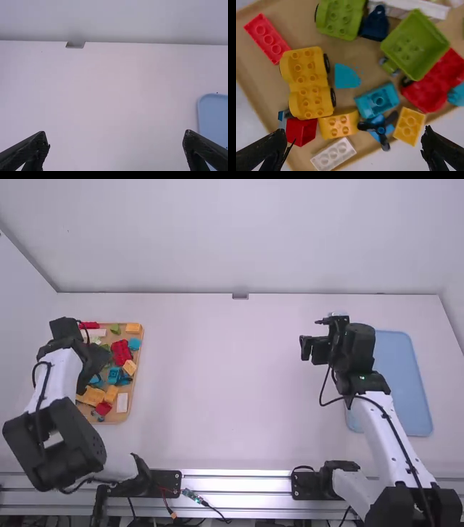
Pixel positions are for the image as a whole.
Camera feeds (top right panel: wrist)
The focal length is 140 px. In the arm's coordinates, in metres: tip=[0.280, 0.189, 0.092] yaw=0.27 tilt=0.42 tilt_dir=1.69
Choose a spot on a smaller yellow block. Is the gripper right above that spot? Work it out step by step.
Smaller yellow block: at (409, 127)
Spot straight below the gripper: (348, 105)
Error right in the picture ≈ 0.087 m
Error up in the picture ≈ -0.027 m
Picture right, in the arm's axes = (cos(yaw), sin(yaw)) = (cos(0.27), sin(0.27)) = (0.964, 0.267)
Picture up, in the arm's axes = (-sin(yaw), cos(yaw)) = (-0.267, 0.964)
Move = error right × picture right + error up × picture up = 0.087 × (0.964, 0.267) + (-0.027) × (-0.267, 0.964) = (0.091, -0.003) m
New position = tip + move = (0.280, 0.189) + (0.091, -0.003) = (0.371, 0.186) m
Distance to move = √(0.091² + (-0.003)²) = 0.091 m
Lined up (within 0.02 m)? 0.091 ≥ 0.02, so no
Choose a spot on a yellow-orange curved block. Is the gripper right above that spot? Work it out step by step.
Yellow-orange curved block: at (339, 124)
Spot straight below the gripper: (348, 105)
Error right in the picture ≈ -0.014 m
Error up in the picture ≈ -0.024 m
Picture right, in the arm's axes = (cos(yaw), sin(yaw)) = (cos(0.27), sin(0.27)) = (0.964, 0.267)
Picture up, in the arm's axes = (-sin(yaw), cos(yaw)) = (-0.267, 0.964)
Move = error right × picture right + error up × picture up = -0.014 × (0.964, 0.267) + (-0.024) × (-0.267, 0.964) = (-0.007, -0.027) m
New position = tip + move = (0.280, 0.189) + (-0.007, -0.027) = (0.273, 0.162) m
Distance to move = √((-0.007)² + (-0.027)²) = 0.028 m
Lined up (within 0.02 m)? 0.028 ≥ 0.02, so no
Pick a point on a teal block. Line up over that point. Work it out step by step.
Teal block: at (377, 100)
Spot straight below the gripper: (348, 105)
Error right in the picture ≈ 0.041 m
Error up in the picture ≈ 0.010 m
Picture right, in the arm's axes = (cos(yaw), sin(yaw)) = (cos(0.27), sin(0.27)) = (0.964, 0.267)
Picture up, in the arm's axes = (-sin(yaw), cos(yaw)) = (-0.267, 0.964)
Move = error right × picture right + error up × picture up = 0.041 × (0.964, 0.267) + 0.010 × (-0.267, 0.964) = (0.037, 0.021) m
New position = tip + move = (0.280, 0.189) + (0.037, 0.021) = (0.317, 0.210) m
Distance to move = √(0.037² + 0.021²) = 0.043 m
Lined up before the move (within 0.02 m)? 0.043 ≥ 0.02, so no
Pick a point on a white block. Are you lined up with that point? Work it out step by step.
White block: at (334, 155)
Spot straight below the gripper: (348, 105)
Error right in the picture ≈ -0.022 m
Error up in the picture ≈ -0.076 m
Picture right, in the arm's axes = (cos(yaw), sin(yaw)) = (cos(0.27), sin(0.27)) = (0.964, 0.267)
Picture up, in the arm's axes = (-sin(yaw), cos(yaw)) = (-0.267, 0.964)
Move = error right × picture right + error up × picture up = -0.022 × (0.964, 0.267) + (-0.076) × (-0.267, 0.964) = (-0.001, -0.079) m
New position = tip + move = (0.280, 0.189) + (-0.001, -0.079) = (0.279, 0.110) m
Distance to move = √((-0.001)² + (-0.079)²) = 0.079 m
Lined up (within 0.02 m)? 0.079 ≥ 0.02, so no
